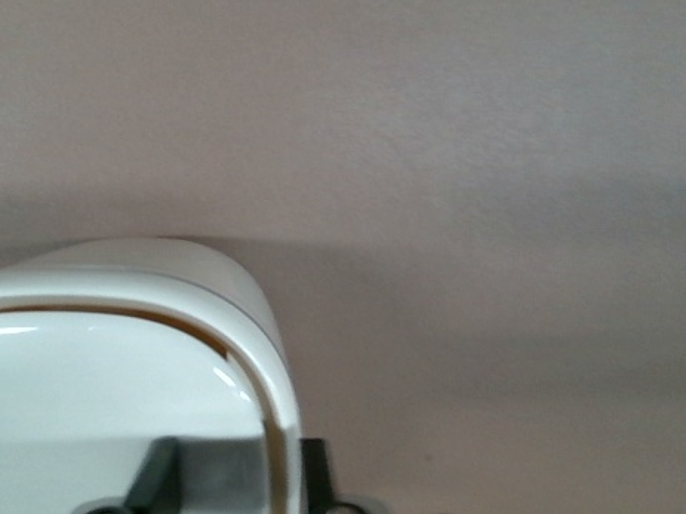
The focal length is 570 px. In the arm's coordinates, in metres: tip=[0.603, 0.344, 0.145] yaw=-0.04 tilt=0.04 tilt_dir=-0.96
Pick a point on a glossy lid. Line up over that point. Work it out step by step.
Glossy lid: at (67, 408)
Where the gripper would land: (244, 443)
Gap right in the picture ≈ -0.049 m
Gap up in the picture ≈ 0.012 m
Picture right, in the arm's axes = (cos(yaw), sin(yaw)) = (cos(-0.04), sin(-0.04)) = (0.999, -0.040)
Picture up, in the arm's axes = (-sin(yaw), cos(yaw)) = (0.040, 0.999)
Move = gap right × picture right + gap up × picture up = -0.049 × (0.999, -0.040) + 0.012 × (0.040, 0.999) = (-0.048, 0.014) m
Goal = tip + move = (0.603, 0.344) + (-0.048, 0.014) = (0.555, 0.358) m
Length of the move = √((-0.048)² + 0.014²) = 0.050 m
Lined up before moving (within 0.02 m)? 0.050 ≥ 0.02, so no
